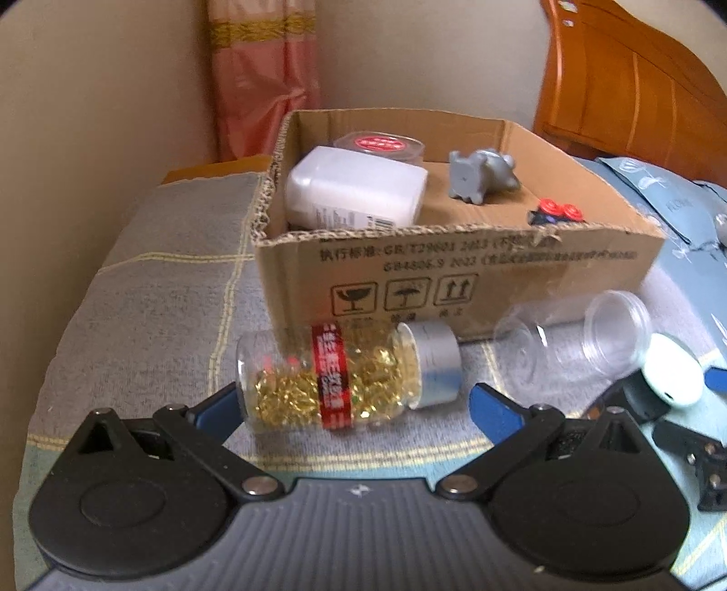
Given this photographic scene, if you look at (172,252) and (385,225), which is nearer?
(385,225)

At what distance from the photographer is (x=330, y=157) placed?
0.213 meters

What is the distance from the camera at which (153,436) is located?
79 millimetres

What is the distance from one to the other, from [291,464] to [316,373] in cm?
4.7

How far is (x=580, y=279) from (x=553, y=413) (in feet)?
0.364

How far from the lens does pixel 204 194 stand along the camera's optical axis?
29.7 centimetres

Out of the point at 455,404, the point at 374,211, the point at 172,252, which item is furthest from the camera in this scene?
the point at 172,252

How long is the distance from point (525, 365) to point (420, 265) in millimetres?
67

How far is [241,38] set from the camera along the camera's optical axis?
1.517 ft

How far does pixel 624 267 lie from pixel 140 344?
301 mm

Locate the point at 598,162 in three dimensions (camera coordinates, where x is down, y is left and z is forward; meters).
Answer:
(-0.454, -0.756, 0.806)

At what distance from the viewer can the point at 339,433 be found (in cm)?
14.9

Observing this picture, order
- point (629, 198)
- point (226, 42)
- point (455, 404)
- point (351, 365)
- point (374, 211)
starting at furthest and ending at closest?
point (629, 198) → point (226, 42) → point (374, 211) → point (455, 404) → point (351, 365)

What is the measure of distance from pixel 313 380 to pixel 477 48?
108.5 centimetres

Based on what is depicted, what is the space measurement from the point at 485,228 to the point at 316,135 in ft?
0.808

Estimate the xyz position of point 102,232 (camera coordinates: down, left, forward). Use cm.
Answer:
(-8.5, 29.5, 30.0)

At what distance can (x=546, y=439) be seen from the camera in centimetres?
7.3

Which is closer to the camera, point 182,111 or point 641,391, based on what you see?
point 641,391

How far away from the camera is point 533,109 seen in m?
0.893

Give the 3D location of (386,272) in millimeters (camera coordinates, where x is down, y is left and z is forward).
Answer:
(-14, -11, 138)

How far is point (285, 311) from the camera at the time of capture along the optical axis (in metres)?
0.146

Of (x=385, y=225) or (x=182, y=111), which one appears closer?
(x=385, y=225)

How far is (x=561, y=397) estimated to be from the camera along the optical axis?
6.40 inches
